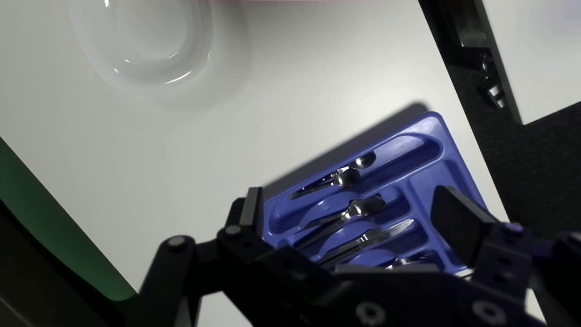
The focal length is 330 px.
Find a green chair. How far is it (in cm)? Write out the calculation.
Location: (55, 222)
Endpoints: (38, 241), (69, 214)
Span in the image = √((69 − 38)² + (241 − 214)²) = 41 px
True span ≈ 8.6 cm
Depth = focal length × true span ÷ span in the image = 330 × 8.6 ÷ 41 = 69.2 cm
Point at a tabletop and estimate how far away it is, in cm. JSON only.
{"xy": [281, 81], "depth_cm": 50.5}
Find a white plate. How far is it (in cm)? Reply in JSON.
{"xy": [145, 40], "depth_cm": 50.6}
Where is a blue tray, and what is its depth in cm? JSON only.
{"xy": [449, 168], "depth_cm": 50.6}
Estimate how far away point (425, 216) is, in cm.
53.3
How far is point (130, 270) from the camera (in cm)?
67.8
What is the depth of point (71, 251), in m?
0.676
